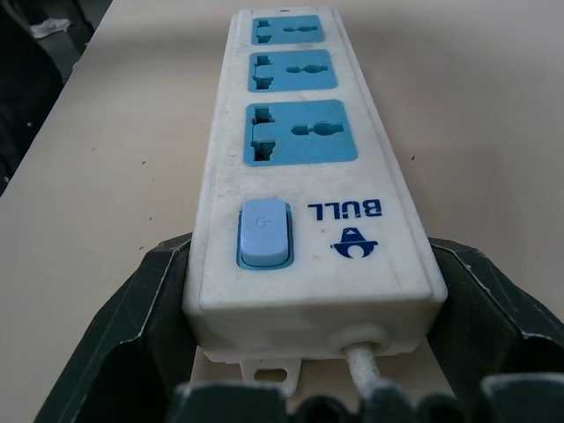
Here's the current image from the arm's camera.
[request] How far does the power strip at (300, 168) lie from the point of view of this shot?
A) 0.730 metres
B) 0.186 metres
C) 0.094 metres
D) 0.368 metres
[reply] C
[request] Between pixel (82, 74) and pixel (411, 329), what's closest to the camera?
A) pixel (82, 74)
B) pixel (411, 329)
[reply] B
[request] Pixel (273, 39) or pixel (233, 299), which one's closer?
A) pixel (273, 39)
B) pixel (233, 299)
[reply] B
[request] What's the range from the camera to pixel (372, 310)?
A) 0.613 metres
B) 0.144 metres
C) 0.070 metres
D) 0.297 metres
[reply] C
[request] depth from camera for pixel (392, 233)
A) 0.017 metres
B) 0.036 metres
C) 0.167 metres
D) 0.077 metres
[reply] D
[request] Quick one: depth of pixel (169, 269)?
A) 0.071 metres
B) 0.142 metres
[reply] A
